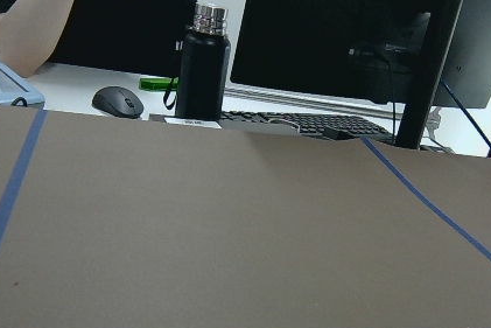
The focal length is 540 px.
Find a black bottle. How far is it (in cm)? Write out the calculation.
Position in the image: (204, 62)
Edges: (197, 118), (211, 5)
Apparent size = sqrt((211 - 197)^2 + (118 - 5)^2) = 114 px
Physical size: about 16.1 cm
Depth = focal length * physical size / apparent size = 540 * 16.1 / 114 = 76.3 cm
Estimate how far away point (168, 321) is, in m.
0.313
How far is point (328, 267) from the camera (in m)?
0.406
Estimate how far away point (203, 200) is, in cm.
47.0
